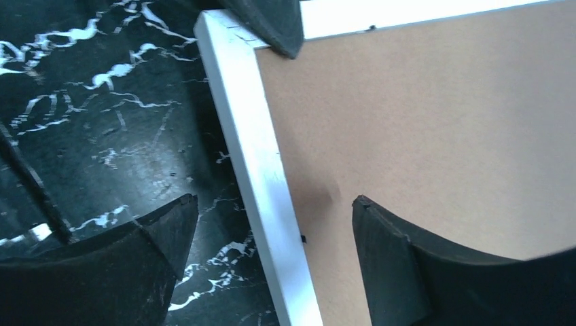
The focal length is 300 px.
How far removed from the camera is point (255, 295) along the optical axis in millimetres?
273

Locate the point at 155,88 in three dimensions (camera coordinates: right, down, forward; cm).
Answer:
(-10.4, -6.0, 22.8)

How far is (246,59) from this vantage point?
0.447 feet

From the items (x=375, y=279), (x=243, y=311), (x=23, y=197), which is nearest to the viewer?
(x=375, y=279)

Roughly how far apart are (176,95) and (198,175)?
0.218 feet

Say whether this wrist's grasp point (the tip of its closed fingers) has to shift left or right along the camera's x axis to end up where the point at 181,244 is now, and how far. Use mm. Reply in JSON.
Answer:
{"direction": "left", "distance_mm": 39}

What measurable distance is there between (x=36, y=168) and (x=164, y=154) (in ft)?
0.296

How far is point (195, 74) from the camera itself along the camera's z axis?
0.233 meters

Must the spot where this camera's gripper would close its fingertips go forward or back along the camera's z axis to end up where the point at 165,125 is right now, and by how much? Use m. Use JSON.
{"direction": "forward", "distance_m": 0.084}

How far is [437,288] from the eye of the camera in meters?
0.066

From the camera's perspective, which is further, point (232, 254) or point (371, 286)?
point (232, 254)

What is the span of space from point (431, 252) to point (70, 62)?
257 millimetres

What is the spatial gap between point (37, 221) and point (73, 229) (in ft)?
0.087

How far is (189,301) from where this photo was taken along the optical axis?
0.851 ft

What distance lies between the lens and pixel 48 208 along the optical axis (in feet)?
0.735

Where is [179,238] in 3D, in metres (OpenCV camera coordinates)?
(-0.046, 0.031, 0.124)

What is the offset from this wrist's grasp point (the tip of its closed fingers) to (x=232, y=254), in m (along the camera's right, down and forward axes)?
(-0.042, 0.061, 0.113)

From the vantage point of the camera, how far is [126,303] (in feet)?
0.272

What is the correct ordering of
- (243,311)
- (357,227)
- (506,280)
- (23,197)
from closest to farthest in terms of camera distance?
(506,280) → (357,227) → (23,197) → (243,311)

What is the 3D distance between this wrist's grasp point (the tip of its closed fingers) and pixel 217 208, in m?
0.118

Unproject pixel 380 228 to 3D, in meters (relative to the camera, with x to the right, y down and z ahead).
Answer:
(0.033, 0.022, 0.104)

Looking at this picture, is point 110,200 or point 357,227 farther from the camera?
point 110,200

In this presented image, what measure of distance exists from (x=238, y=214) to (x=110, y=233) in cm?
16.8

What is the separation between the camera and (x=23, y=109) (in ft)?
0.686

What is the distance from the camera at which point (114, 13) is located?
21.4 centimetres

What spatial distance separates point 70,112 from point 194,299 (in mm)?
182

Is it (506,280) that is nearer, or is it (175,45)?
(506,280)
